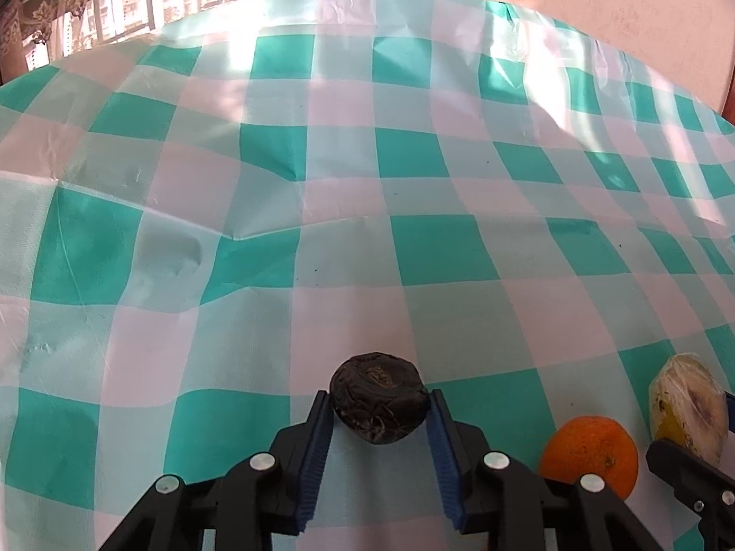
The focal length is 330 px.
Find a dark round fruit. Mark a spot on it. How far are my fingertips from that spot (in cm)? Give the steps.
Where the fingertips would meet: at (380, 405), depth ≈ 13.1 cm
Dark round fruit: at (377, 391), depth ≈ 10.8 cm
Forward = object depth - fingertip depth = 10.8 - 13.1 = -2.3 cm
Right of the fingertips ≈ -0.1 cm
Down from the fingertips ≈ -1.1 cm
Distance = sqrt(forward^2 + right^2 + down^2) = sqrt((-2.3)^2 + (-0.1)^2 + (-1.1)^2) = 2.6 cm
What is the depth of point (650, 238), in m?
0.210
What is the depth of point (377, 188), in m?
0.226
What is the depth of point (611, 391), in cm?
13.2
